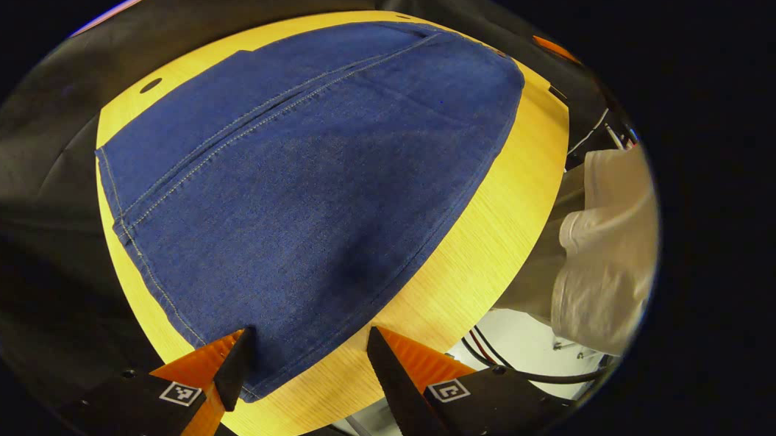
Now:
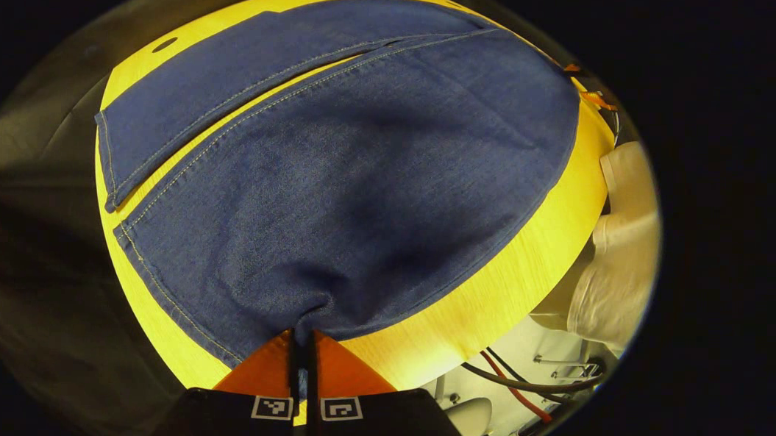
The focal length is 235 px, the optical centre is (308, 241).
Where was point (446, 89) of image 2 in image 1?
[395, 101]
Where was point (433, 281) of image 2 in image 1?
[417, 250]
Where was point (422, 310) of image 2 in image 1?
[415, 277]
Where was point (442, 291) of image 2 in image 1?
[428, 257]
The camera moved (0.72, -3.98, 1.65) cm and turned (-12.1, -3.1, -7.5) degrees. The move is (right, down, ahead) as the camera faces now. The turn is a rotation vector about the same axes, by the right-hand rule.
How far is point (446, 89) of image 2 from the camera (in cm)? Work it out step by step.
Same point in image 1: (395, 101)
Lens distortion: too large to triangulate
Depth by eye ≈ 11.7 cm
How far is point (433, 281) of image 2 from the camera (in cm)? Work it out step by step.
Same point in image 1: (417, 250)
Lens distortion: too large to triangulate
Depth by eye ≈ 12.0 cm
